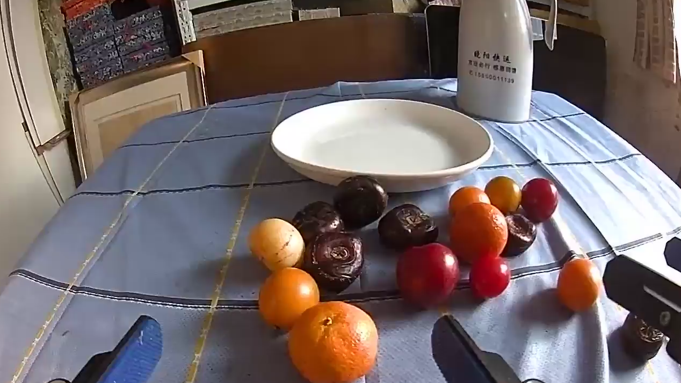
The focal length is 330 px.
[request] Which direction, right or left, gets the pale yellow-orange round fruit @ [275, 240] over to the red fruit @ [427, 270]?
[reply] Right
[request] Relative position in the image: is the pale yellow-orange round fruit @ [275, 240] right or left of the round white ceramic plate @ [415, 146]?
[reply] Left
[request] Up or down in the image: which way must the round white ceramic plate @ [415, 146] move to reach the big orange @ [334, 338]?
[reply] Down
[request] Is the big orange @ [334, 338] less than 3 cm wide?
[reply] No
[request] in terms of distance from the camera, is the big orange @ [334, 338] farther or closer than the round white ceramic plate @ [415, 146]?
[reply] Closer
[request] So to get the round white ceramic plate @ [415, 146] to the pale yellow-orange round fruit @ [275, 240], are we moving it closer to the camera or farther from the camera?
[reply] Closer
